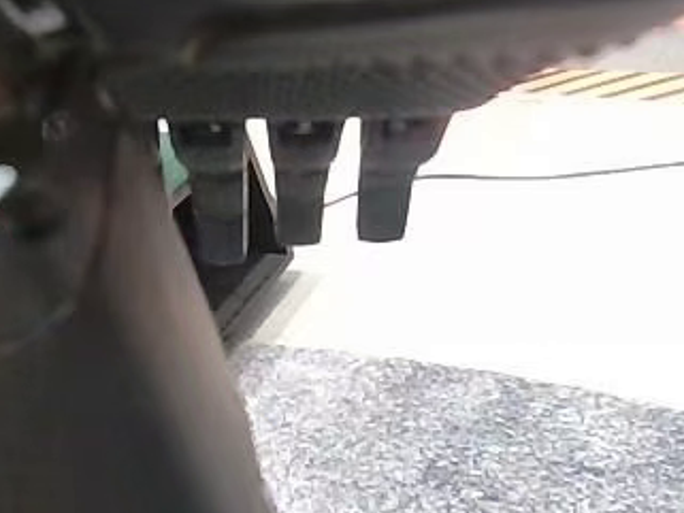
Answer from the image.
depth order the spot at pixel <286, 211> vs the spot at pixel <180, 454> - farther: The spot at pixel <286, 211>.
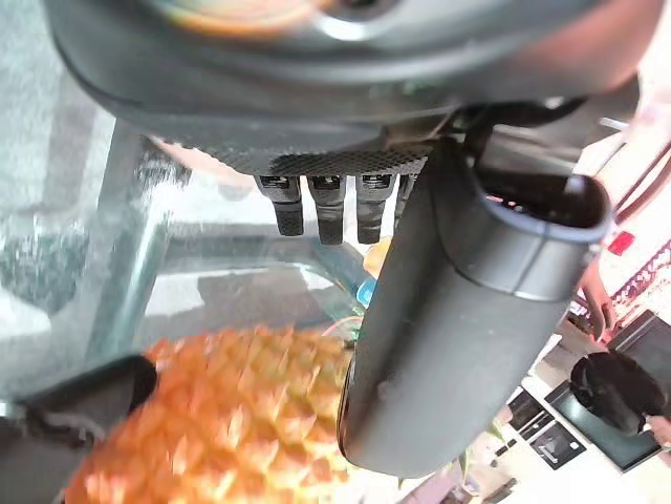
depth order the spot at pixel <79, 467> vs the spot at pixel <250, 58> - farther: The spot at pixel <79, 467>.
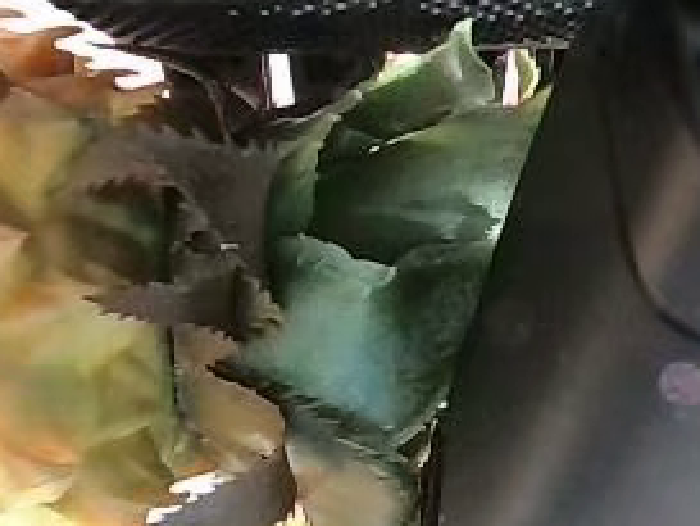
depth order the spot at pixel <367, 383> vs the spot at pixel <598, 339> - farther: The spot at pixel <367, 383>.
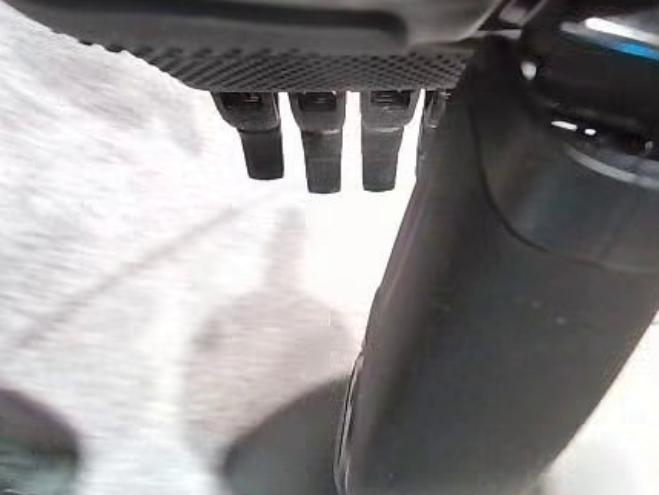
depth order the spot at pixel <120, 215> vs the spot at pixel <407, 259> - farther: The spot at pixel <120, 215>.
